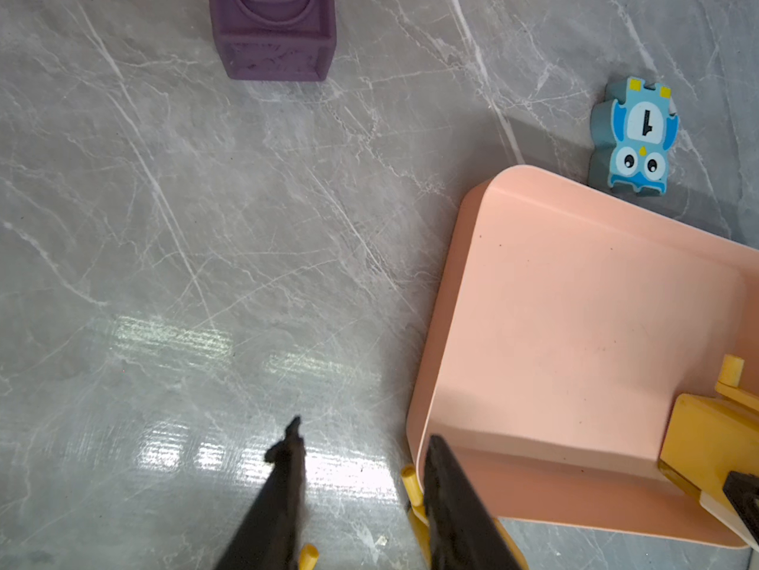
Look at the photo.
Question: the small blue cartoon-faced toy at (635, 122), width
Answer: Probably around 57 mm.

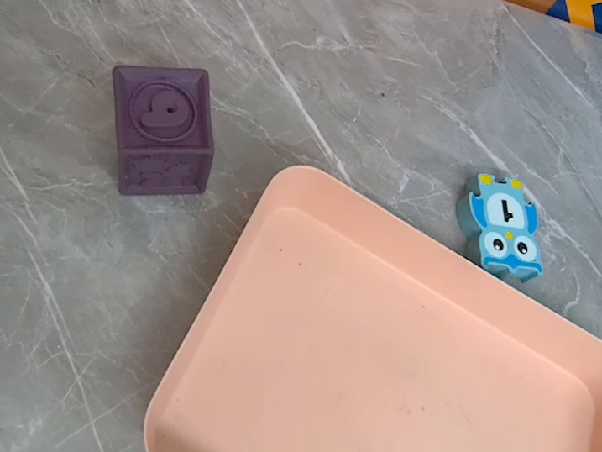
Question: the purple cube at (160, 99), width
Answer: Probably around 53 mm.

